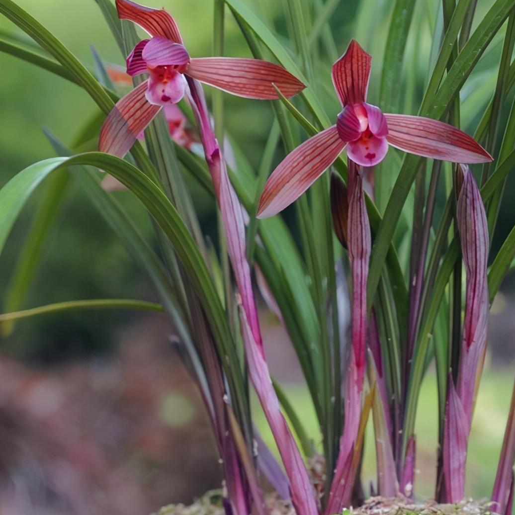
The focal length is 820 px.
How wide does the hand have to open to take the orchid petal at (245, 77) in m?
0.009
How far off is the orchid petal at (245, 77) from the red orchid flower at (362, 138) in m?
0.032
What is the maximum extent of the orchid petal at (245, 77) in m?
0.028
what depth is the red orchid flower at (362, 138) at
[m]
0.192
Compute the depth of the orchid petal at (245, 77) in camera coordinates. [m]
0.196
